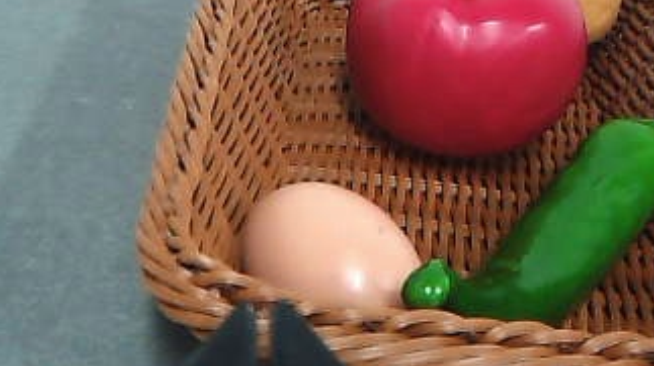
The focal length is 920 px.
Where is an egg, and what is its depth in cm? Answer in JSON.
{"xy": [327, 247], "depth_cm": 24.1}
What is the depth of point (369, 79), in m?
0.327
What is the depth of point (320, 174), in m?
0.329
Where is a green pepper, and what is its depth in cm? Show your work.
Pixel: (574, 219)
Edges: (538, 199), (603, 280)
Apparent size = √((603 − 538)² + (280 − 199)²) = 104 px
True size ≈ 3.1 cm
Distance = focal length × true size / apparent size = 920 × 3.1 / 104 = 27.4 cm
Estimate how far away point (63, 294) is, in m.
0.282
